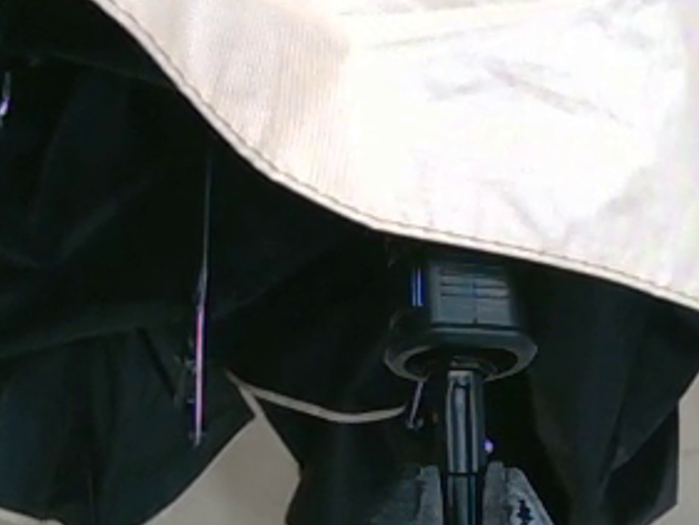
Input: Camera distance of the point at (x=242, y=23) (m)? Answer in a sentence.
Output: The photo places the point at (x=242, y=23) at a depth of 0.133 m.
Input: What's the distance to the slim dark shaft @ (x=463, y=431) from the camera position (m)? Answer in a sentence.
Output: The photo places the slim dark shaft @ (x=463, y=431) at a depth of 0.133 m.
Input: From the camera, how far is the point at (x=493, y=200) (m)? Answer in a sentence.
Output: Measured from the camera, the point at (x=493, y=200) is 0.145 m away.
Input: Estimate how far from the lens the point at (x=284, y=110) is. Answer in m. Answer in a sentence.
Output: In camera coordinates, the point at (x=284, y=110) has a depth of 0.133 m.
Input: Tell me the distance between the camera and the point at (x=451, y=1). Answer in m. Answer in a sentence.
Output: The depth of the point at (x=451, y=1) is 0.151 m.
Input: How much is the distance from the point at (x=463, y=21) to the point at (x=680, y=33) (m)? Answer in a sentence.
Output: The point at (x=463, y=21) and the point at (x=680, y=33) sit about 0.040 m from each other.
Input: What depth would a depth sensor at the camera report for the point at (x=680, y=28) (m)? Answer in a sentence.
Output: The point at (x=680, y=28) is at a depth of 0.168 m.
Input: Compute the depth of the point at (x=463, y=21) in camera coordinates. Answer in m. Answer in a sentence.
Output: The photo places the point at (x=463, y=21) at a depth of 0.151 m.
